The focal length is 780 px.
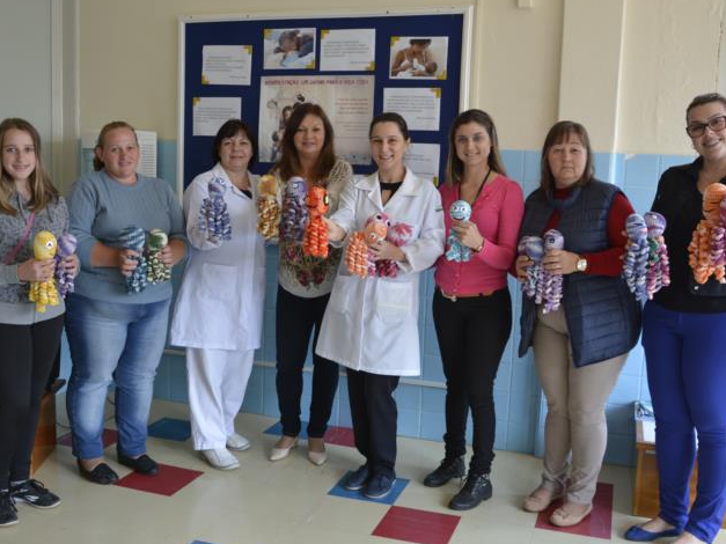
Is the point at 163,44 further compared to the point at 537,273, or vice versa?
the point at 163,44

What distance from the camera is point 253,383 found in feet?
13.5

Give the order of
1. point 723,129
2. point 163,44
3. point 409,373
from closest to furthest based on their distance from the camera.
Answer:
point 723,129 → point 409,373 → point 163,44

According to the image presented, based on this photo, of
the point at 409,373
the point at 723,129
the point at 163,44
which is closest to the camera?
the point at 723,129

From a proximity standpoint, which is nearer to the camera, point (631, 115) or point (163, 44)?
point (631, 115)

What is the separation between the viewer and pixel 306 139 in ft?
10.3

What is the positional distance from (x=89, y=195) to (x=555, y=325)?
182cm

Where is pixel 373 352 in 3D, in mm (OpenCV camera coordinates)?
(40, 308, 2961)

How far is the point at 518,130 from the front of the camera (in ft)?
11.6

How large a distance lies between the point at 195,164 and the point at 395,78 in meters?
1.16

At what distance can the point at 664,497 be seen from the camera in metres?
2.83

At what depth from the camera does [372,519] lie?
292 centimetres

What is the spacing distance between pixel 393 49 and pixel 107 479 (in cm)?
229

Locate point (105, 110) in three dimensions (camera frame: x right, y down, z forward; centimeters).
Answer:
(-140, -88, 422)

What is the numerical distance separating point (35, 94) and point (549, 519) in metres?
3.31

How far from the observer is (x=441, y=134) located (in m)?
3.62

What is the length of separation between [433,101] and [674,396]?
5.62 ft

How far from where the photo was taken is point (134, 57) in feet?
13.6

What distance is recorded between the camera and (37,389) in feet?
9.29

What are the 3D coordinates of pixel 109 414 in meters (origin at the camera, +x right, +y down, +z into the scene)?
(-1.32, 0.74, 4.03)

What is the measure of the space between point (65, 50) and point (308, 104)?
1.86 meters

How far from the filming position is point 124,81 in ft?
13.7
